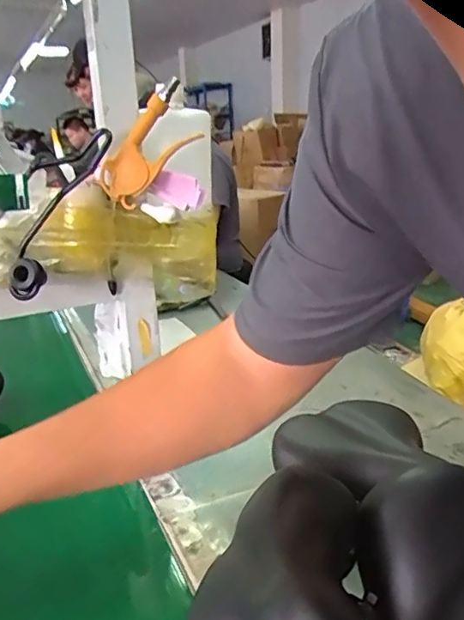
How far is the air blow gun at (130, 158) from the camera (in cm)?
58.4
